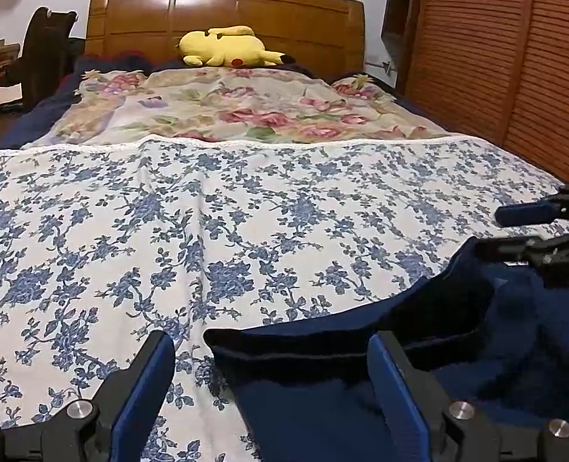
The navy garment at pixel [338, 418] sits 0.214 m from the camera.
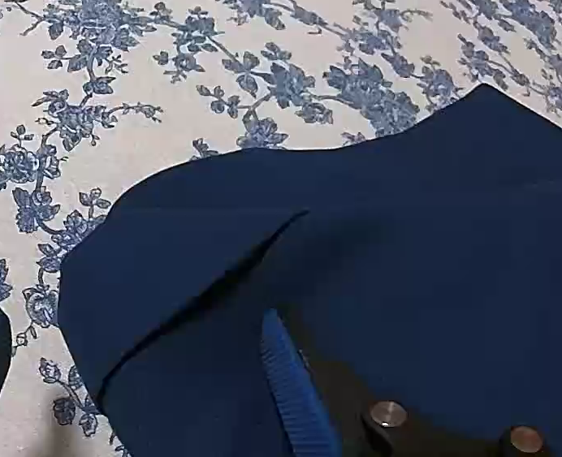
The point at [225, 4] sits 0.304 m from the camera.
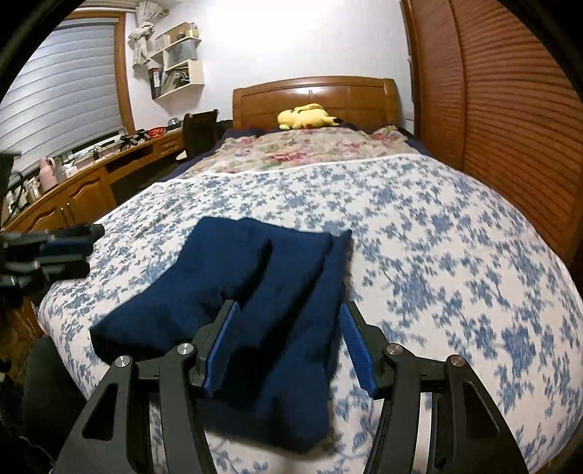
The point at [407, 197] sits 0.466 m from the camera.
